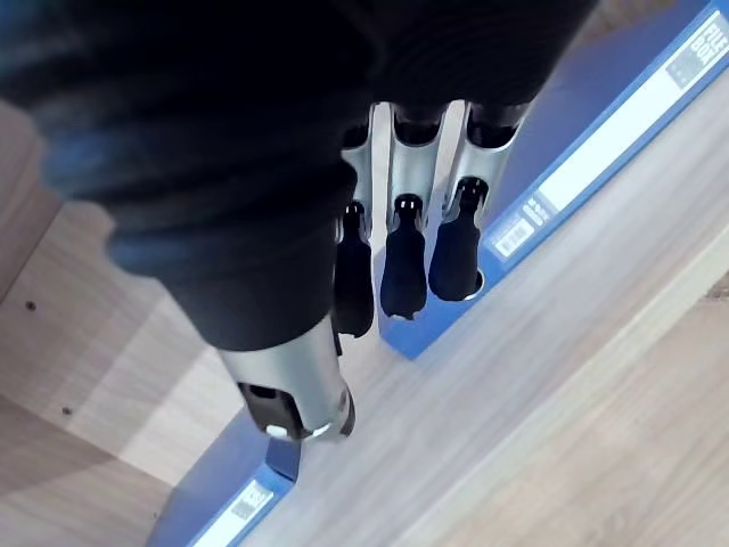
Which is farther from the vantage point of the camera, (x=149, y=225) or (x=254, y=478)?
(x=254, y=478)

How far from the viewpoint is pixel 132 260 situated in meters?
0.059

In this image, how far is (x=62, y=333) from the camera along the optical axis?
1.359 ft

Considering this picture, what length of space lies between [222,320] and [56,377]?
1.670 ft

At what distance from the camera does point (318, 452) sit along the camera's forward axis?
0.971 ft

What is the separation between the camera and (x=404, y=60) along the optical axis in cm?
6.0

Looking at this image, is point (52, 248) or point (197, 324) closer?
point (197, 324)

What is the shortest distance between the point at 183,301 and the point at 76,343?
47.3cm

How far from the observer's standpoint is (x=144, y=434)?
0.466 meters

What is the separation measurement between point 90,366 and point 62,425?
0.096m

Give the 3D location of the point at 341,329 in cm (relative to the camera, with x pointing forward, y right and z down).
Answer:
(13.5, -0.5, 1.7)

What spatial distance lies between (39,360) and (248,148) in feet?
1.748

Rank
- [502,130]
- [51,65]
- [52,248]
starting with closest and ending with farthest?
[51,65] → [502,130] → [52,248]

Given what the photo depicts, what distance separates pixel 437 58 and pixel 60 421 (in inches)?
23.31

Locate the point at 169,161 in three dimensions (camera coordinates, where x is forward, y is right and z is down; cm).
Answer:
(4.9, -2.6, -1.8)

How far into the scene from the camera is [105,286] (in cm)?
41.0

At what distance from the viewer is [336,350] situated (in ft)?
0.300

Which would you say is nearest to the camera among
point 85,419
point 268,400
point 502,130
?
point 268,400

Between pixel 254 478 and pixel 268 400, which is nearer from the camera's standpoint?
pixel 268 400

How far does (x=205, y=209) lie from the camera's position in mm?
54

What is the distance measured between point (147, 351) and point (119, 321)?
0.050 m

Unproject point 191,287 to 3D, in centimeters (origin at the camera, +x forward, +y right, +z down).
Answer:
(6.3, -3.0, 0.0)

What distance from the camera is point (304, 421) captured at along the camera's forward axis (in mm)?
91
